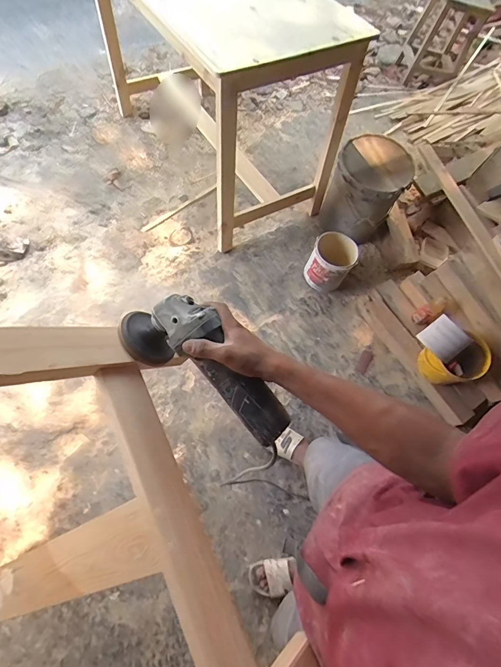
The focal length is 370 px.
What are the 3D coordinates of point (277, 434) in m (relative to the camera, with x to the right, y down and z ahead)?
(0.038, 0.142, 0.524)

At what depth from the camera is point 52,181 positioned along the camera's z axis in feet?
6.13

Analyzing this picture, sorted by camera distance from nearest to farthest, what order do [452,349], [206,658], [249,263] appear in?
1. [206,658]
2. [452,349]
3. [249,263]

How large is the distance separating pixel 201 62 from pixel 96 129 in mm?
1282

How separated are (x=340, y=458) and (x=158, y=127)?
7.095 ft

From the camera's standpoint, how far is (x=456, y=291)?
1422 mm

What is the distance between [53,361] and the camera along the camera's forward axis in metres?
0.46

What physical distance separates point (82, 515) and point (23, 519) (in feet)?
0.62

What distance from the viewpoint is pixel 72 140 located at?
6.647 ft

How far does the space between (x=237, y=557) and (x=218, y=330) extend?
104.5 cm

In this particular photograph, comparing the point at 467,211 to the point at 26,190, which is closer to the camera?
the point at 467,211

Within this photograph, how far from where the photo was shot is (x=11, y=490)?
4.130 feet

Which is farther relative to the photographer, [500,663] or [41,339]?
[41,339]

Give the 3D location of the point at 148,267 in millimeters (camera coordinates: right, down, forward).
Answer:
(-441, -289, 1619)

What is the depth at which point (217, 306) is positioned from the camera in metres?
0.56

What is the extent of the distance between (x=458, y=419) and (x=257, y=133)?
177.0 centimetres

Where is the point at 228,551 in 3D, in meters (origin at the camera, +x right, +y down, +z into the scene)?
(-0.072, 0.735, 1.253)

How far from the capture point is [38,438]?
4.333ft

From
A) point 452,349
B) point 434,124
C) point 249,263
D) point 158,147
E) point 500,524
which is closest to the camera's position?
point 500,524

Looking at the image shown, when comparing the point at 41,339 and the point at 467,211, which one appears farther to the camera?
the point at 467,211

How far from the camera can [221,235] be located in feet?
5.24

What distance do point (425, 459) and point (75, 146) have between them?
2249 millimetres

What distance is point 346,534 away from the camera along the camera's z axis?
50.2 cm
